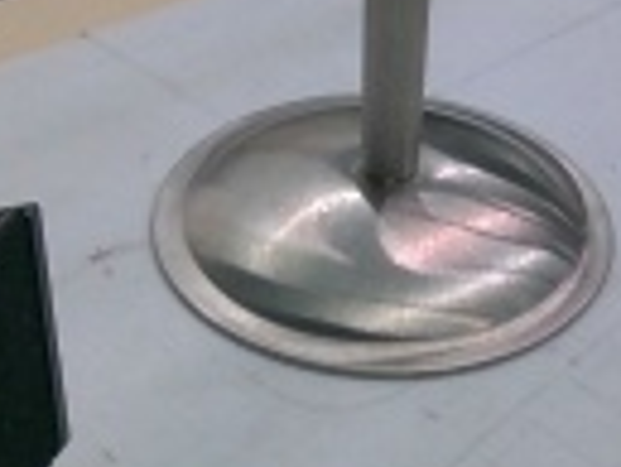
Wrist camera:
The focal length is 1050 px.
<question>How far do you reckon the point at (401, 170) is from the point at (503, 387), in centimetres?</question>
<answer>9.2 centimetres.</answer>
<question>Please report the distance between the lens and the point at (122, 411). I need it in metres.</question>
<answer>0.286 metres.</answer>
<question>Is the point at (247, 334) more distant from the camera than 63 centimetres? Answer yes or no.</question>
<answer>No.</answer>
